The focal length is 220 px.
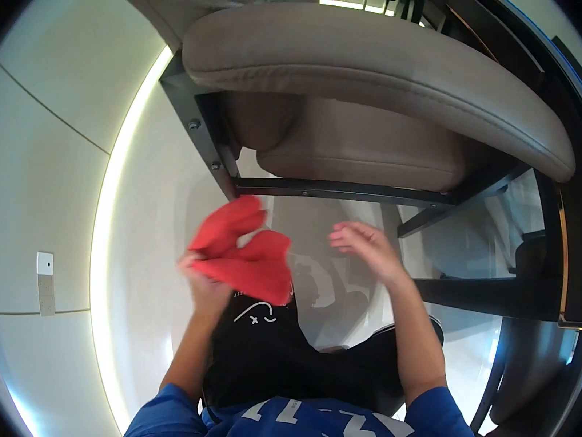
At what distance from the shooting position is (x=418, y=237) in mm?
748

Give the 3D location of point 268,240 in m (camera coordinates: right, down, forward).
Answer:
(-0.041, 0.040, 0.408)

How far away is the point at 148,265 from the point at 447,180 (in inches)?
38.98

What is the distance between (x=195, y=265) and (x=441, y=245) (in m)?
0.855

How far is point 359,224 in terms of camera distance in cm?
38.6

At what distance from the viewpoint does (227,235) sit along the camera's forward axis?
356 millimetres

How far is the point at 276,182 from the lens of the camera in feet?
1.271

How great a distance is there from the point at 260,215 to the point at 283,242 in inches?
2.67

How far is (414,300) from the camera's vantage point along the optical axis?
30.5 cm

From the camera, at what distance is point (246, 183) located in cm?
38.1

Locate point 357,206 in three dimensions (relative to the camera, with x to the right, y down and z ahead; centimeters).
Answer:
(24.9, -4.5, 80.8)

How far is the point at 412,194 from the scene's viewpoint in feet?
1.277

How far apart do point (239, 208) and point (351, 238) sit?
0.198 meters

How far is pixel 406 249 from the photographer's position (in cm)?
75.1

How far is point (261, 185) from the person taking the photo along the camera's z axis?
0.385 m

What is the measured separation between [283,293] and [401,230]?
600 mm

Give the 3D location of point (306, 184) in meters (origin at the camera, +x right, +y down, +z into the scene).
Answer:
(0.027, -0.059, 0.386)
